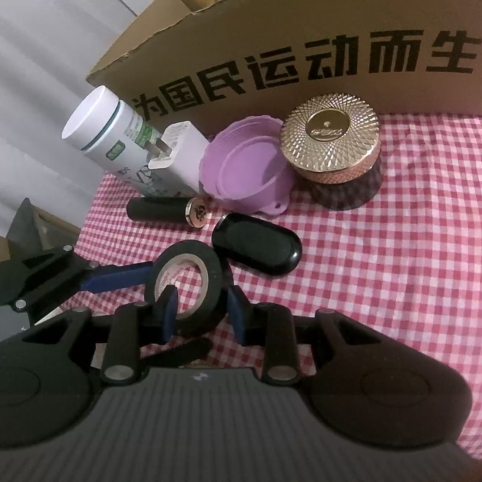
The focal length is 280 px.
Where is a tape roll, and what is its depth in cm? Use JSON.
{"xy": [197, 320], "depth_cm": 15.3}
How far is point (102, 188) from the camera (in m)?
0.344
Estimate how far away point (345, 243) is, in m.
0.143
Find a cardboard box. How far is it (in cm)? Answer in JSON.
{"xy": [216, 66], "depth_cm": 16.7}
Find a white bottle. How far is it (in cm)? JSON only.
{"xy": [103, 128], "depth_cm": 18.0}
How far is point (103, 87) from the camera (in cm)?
18.2
